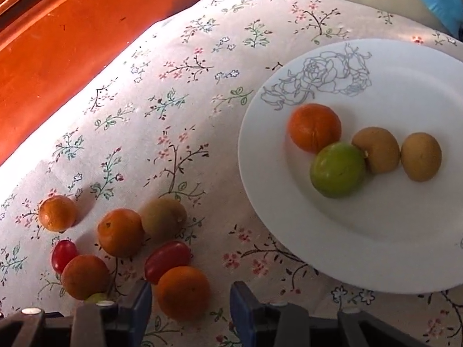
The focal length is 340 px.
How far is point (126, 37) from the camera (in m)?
0.385
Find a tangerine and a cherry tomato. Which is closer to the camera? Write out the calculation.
Tangerine: pixel (183, 292), depth ~ 17.2 cm
Cherry tomato: pixel (168, 261), depth ~ 19.6 cm
Comparison: 17.2 < 19.6
Closer to the camera: tangerine
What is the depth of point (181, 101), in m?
0.297
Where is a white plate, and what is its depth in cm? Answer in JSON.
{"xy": [441, 231], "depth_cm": 14.5}
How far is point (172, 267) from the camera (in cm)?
19.5
